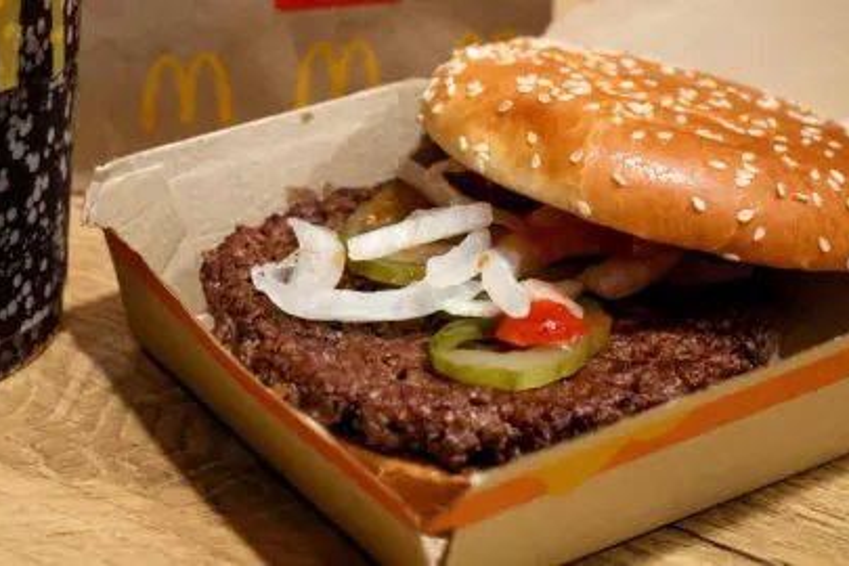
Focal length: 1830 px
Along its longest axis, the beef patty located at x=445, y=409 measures 10.2 cm.
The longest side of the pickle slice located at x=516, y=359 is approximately 3.2 cm.
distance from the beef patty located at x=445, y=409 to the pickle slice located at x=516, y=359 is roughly 2.2 cm
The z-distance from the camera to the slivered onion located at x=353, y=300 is 35.3 cm.
